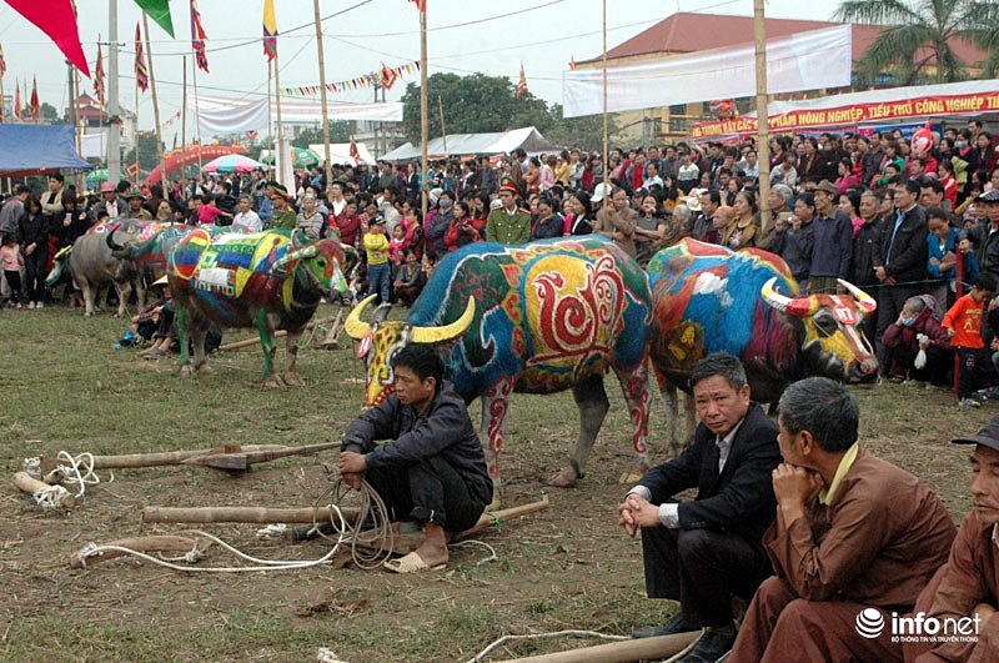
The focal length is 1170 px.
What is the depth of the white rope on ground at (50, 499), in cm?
724.2
